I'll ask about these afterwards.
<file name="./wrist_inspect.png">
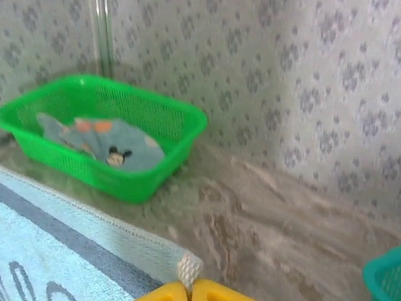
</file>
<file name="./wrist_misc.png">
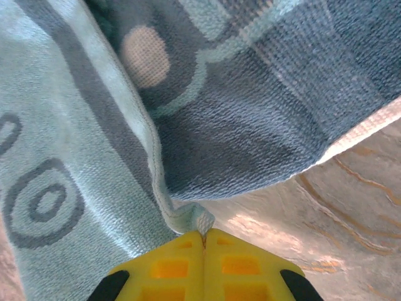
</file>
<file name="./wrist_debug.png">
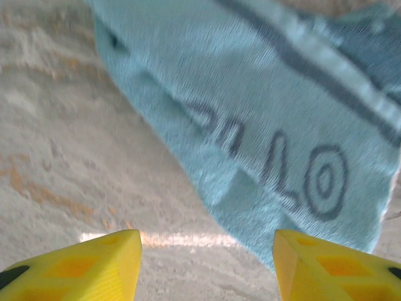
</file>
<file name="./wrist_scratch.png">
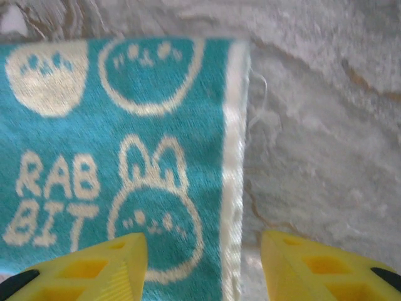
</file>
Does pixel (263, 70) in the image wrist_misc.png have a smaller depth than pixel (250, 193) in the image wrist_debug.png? yes
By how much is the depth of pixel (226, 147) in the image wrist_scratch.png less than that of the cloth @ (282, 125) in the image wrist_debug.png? 0.040 m
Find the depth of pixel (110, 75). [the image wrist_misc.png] 0.096 m
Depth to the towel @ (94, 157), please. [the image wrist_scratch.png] 0.122 m
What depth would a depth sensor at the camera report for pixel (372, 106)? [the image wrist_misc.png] 0.074 m
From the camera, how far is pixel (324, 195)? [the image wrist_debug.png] 0.153 m
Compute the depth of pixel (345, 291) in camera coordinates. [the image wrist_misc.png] 0.106 m
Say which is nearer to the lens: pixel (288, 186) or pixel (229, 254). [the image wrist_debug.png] pixel (288, 186)
